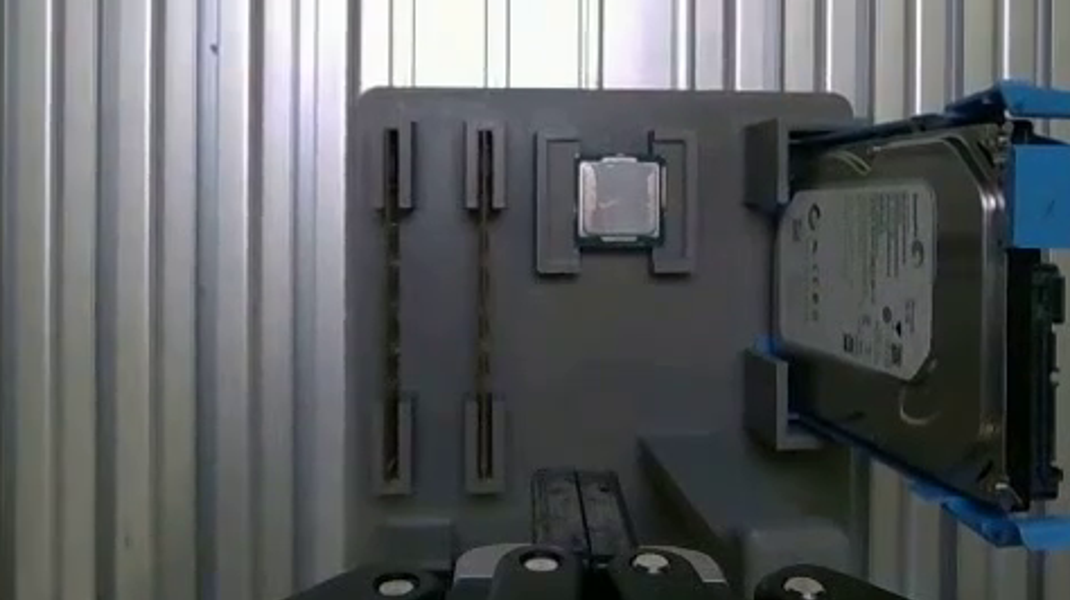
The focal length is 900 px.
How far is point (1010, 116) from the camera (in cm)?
22.5
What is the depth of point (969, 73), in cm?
38.4
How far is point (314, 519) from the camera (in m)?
0.364
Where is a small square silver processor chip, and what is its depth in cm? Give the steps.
Location: (617, 188)
Endpoints: (620, 156), (620, 244)
Apparent span = 244 − 156 = 88 px
Physical span ≈ 3.5 cm
Distance = focal length × physical span / apparent span = 900 × 3.5 / 88 = 35.8 cm
